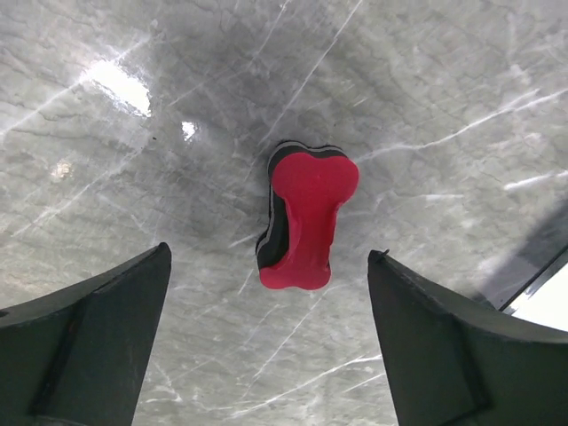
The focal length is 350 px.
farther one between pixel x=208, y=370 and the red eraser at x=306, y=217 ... Pixel x=208, y=370.
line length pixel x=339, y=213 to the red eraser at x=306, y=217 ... 0.032 meters.
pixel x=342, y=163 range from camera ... 0.148 meters.
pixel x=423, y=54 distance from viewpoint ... 0.146 meters.
